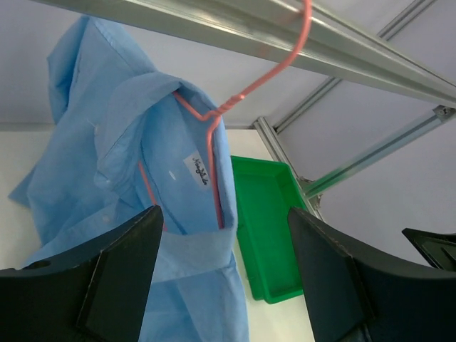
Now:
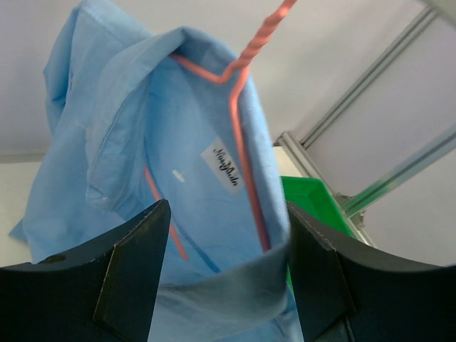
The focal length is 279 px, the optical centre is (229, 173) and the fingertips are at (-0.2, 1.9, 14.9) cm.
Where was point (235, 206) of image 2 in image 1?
[204, 198]
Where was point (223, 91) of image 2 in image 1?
[203, 124]
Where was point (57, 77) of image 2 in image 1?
[64, 71]
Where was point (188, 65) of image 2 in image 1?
[181, 100]
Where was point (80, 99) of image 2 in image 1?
[91, 101]
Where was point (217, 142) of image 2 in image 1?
[196, 153]
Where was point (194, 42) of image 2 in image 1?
[186, 89]
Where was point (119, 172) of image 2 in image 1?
[121, 164]
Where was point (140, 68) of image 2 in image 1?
[147, 100]
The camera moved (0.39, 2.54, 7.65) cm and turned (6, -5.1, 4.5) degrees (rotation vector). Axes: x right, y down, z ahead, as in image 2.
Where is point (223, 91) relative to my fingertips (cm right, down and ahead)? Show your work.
In image 1: (203, 124)
Lens distortion: small
With the camera's turn undone = (203, 124) rotated by (-6, 5.1, -4.5) degrees = (226, 155)
Shift in y = 155 - 91 = 64 px
Pixels from centre = 155 - 173 = -18 px
Depth = (focal length * move down - pixels from centre * move ahead) / shift = (279 * 2.54 - (-18) * 7.65) / 64 = (708.66 - (-137.7)) / 64 = 846.36 / 64 = 13.2 cm
Right of the camera = (x - centre x) * depth / focal length = (223 - 229) * 13.2 / 279 = -0.3 cm
Down from the camera = (y - centre y) * depth / focal length = (91 - 173) * 13.2 / 279 = -3.9 cm
From the fingertips = (right, down, depth) - fingertips = (-0.3, -3.9, 13.2) - (-0.2, 1.9, 14.9) = (-0.1, -5.8, -1.7) cm
If I closed now, would that point be between the fingertips? no
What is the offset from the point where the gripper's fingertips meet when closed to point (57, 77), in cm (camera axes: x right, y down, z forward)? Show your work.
In image 1: (64, 71)
Lens distortion: small
With the camera's turn undone = (64, 71) rotated by (-6, 5.1, -4.5) degrees = (94, 118)
Shift in y = 118 - 77 = 41 px
Pixels from centre = 118 - 173 = -55 px
Depth = (focal length * move down - pixels from centre * move ahead) / shift = (279 * 2.54 - (-55) * 7.65) / 41 = (708.66 - (-420.75)) / 41 = 1129.41 / 41 = 27.5 cm
Right of the camera ~ -17.1 cm
Down from the camera ~ -9.7 cm
From the fingertips = (right, down, depth) - fingertips = (-17.1, -9.7, 27.5) - (-0.2, 1.9, 14.9) = (-16.9, -11.6, 12.6) cm
If I closed now, would that point be between the fingertips? no
